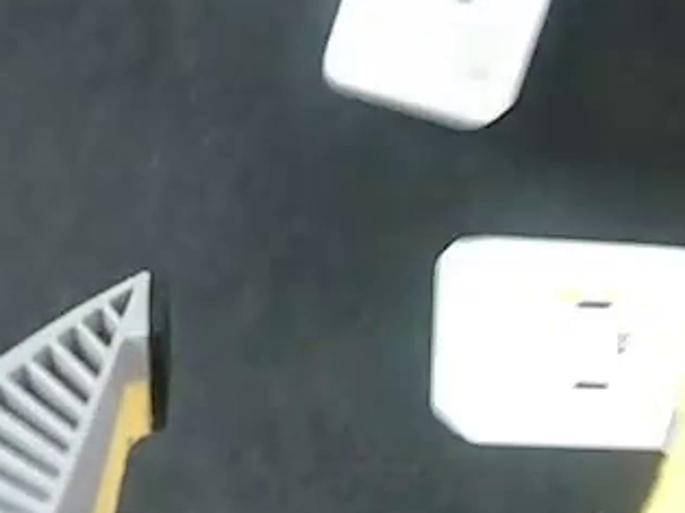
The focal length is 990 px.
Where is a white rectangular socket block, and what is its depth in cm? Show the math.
Location: (540, 338)
Opposite edges: (622, 448), (631, 244)
Apparent size = sqrt((631 - 622)**2 + (448 - 244)**2) = 204 px
Real size ~ 3.1 cm
Depth = focal length * real size / apparent size = 990 * 3.1 / 204 = 15.0 cm
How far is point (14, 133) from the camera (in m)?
0.18
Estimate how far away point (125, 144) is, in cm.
17.7
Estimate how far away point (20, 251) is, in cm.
17.9
